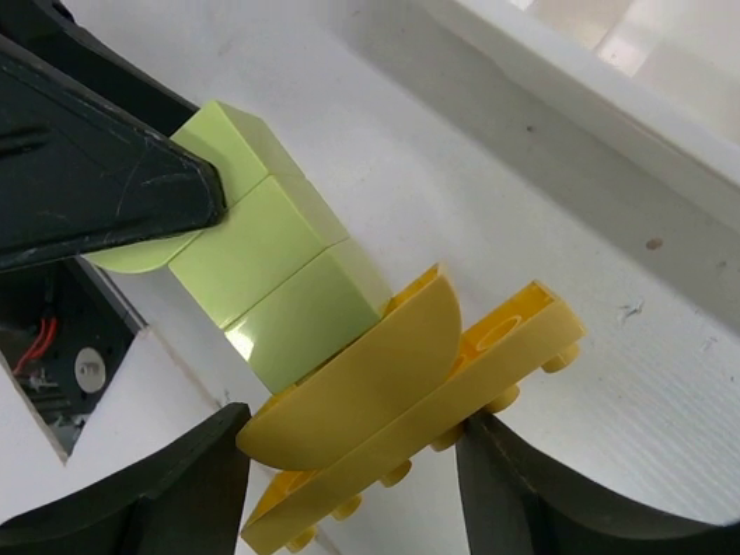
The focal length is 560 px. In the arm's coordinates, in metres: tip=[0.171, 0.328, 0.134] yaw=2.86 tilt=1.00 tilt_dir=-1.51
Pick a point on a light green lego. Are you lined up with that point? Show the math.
Light green lego: at (337, 297)
Going straight down, the gripper lands at: (353, 412)
Offset right in the image: about 0.012 m (measured parallel to the ground, though from here the point appears left of the landing spot)
Offset up in the image: about 0.027 m
Image right, in the arm's axes = (cos(yaw), sin(yaw)) = (cos(2.86), sin(2.86)) = (-0.961, 0.278)
Image up, in the arm's axes = (-sin(yaw), cos(yaw)) = (-0.278, -0.961)
Move = offset right * image right + offset up * image up = 0.012 * (-0.961, 0.278) + 0.027 * (-0.278, -0.961) = (-0.019, -0.023) m
New position = tip + move = (0.171, 0.328) + (-0.019, -0.023) = (0.152, 0.305) m
Distance to move = sqrt((-0.019)^2 + (-0.023)^2) = 0.030 m
Lined up (within 0.02 m)? 0.030 >= 0.02, so no
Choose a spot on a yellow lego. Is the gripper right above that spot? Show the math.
Yellow lego: at (400, 391)
Going straight down, the gripper lands at: (353, 412)
Offset right in the image: about 0.023 m
Offset up in the image: about 0.007 m
Image right, in the arm's axes = (cos(yaw), sin(yaw)) = (cos(2.86), sin(2.86)) = (-0.961, 0.278)
Image up, in the arm's axes = (-sin(yaw), cos(yaw)) = (-0.278, -0.961)
Move = offset right * image right + offset up * image up = 0.023 * (-0.961, 0.278) + 0.007 * (-0.278, -0.961) = (-0.024, 0.000) m
New position = tip + move = (0.171, 0.328) + (-0.024, 0.000) = (0.147, 0.328) m
Distance to move = sqrt((-0.024)^2 + 0.000^2) = 0.024 m
Lined up (within 0.02 m)? 0.024 >= 0.02, so no
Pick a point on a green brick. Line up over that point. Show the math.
Green brick: at (283, 223)
Going straight down, the gripper lands at: (353, 412)
Offset right in the image: about 0.004 m
Offset up in the image: about 0.043 m
Image right, in the arm's axes = (cos(yaw), sin(yaw)) = (cos(2.86), sin(2.86)) = (-0.961, 0.278)
Image up, in the arm's axes = (-sin(yaw), cos(yaw)) = (-0.278, -0.961)
Move = offset right * image right + offset up * image up = 0.004 * (-0.961, 0.278) + 0.043 * (-0.278, -0.961) = (-0.016, -0.040) m
New position = tip + move = (0.171, 0.328) + (-0.016, -0.040) = (0.155, 0.288) m
Distance to move = sqrt((-0.016)^2 + (-0.040)^2) = 0.043 m
Lined up already (within 0.02 m)? 0.043 >= 0.02, so no
